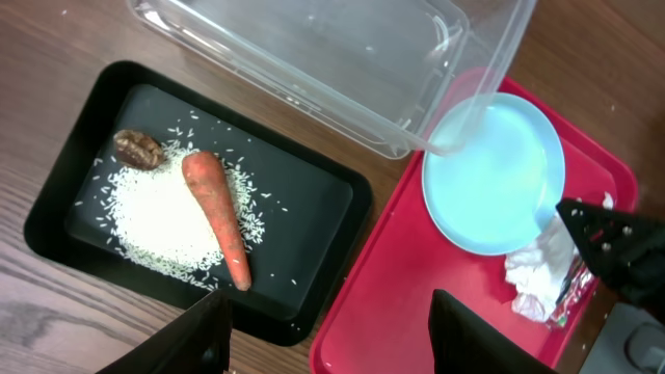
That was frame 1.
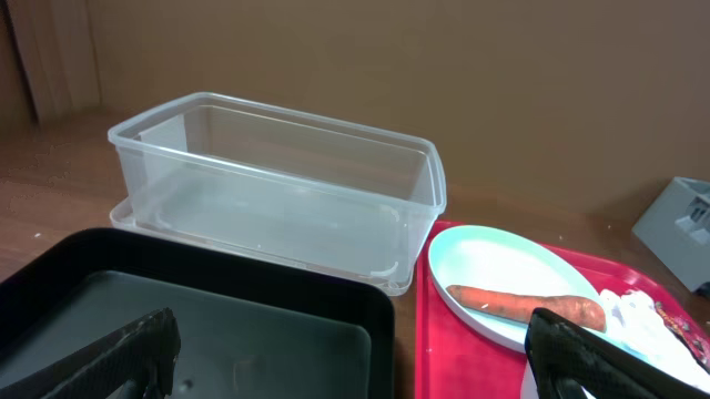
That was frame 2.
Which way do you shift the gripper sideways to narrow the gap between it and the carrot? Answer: right
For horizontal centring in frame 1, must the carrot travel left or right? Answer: right
